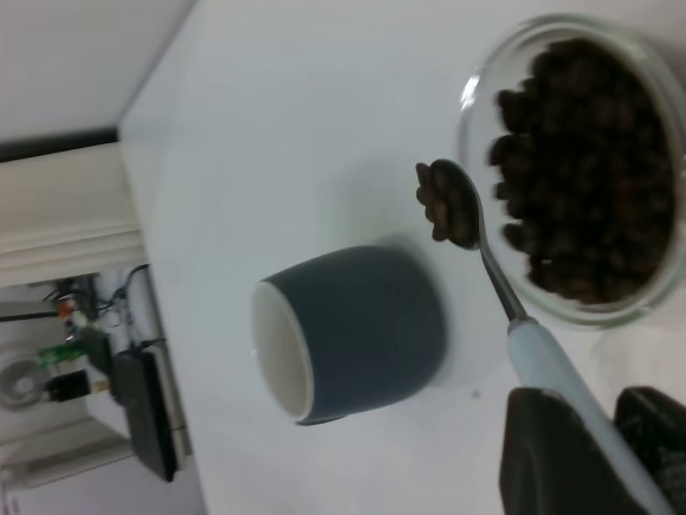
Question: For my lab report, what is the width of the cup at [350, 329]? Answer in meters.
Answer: 0.108

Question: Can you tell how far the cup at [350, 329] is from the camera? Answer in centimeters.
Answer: 36.3

